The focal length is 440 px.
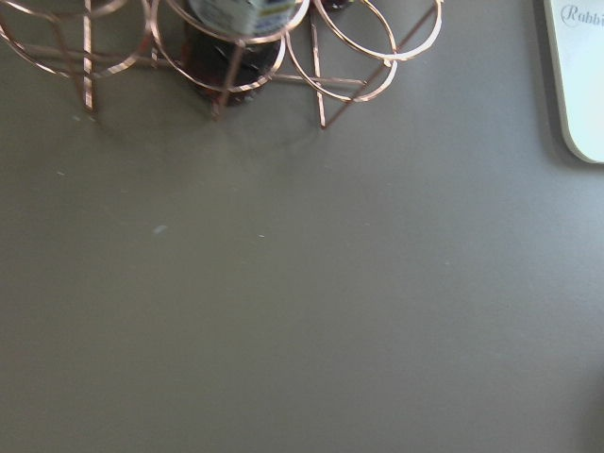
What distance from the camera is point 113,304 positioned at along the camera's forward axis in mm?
303

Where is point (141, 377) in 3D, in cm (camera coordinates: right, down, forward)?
(-11.1, 10.2, 30.1)

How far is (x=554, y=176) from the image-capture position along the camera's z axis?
0.446 metres

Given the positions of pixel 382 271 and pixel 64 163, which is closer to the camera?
pixel 64 163

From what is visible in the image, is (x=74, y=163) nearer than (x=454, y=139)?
Yes

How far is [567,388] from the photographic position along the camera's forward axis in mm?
411

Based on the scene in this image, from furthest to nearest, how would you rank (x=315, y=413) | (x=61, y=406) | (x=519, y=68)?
1. (x=519, y=68)
2. (x=315, y=413)
3. (x=61, y=406)

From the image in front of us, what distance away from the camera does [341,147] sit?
37.5 cm

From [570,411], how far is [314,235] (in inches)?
11.67

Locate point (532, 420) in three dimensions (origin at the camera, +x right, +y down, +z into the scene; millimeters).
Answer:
(207, 172, 393)

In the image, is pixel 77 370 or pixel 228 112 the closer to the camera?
pixel 77 370

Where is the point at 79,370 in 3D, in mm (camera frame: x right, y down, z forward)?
(-147, 94, 290)

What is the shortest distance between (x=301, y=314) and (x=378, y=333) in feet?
0.225

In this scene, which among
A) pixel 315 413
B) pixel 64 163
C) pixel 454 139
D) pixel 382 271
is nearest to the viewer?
pixel 64 163

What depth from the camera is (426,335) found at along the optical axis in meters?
0.373

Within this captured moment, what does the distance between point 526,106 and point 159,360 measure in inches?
16.49

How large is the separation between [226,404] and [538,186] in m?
0.356

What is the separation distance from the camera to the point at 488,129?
0.428m

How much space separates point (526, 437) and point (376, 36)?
385 mm

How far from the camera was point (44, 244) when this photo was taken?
0.294m

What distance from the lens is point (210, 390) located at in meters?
0.314

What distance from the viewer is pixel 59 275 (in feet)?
0.967

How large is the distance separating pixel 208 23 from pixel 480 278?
12.21 inches
